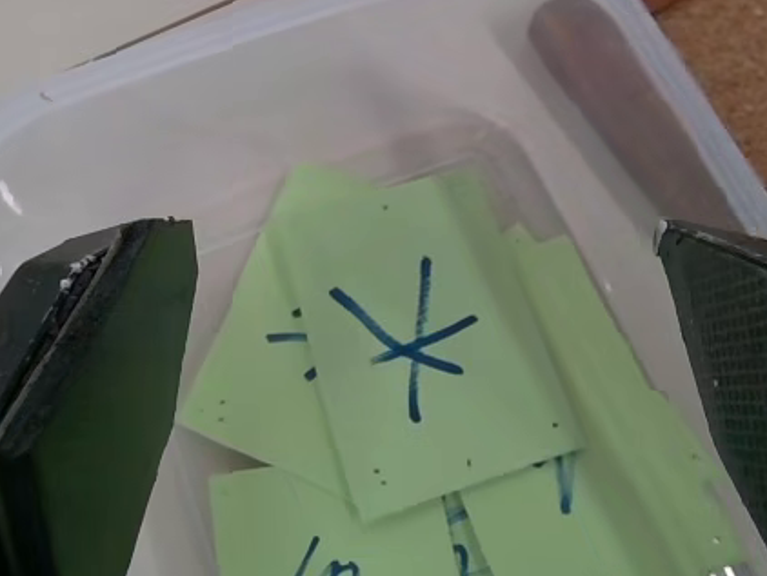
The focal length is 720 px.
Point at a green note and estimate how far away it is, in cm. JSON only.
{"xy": [298, 558], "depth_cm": 14.9}
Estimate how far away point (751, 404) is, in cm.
7.9
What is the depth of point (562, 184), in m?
0.180
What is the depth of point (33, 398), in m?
0.060
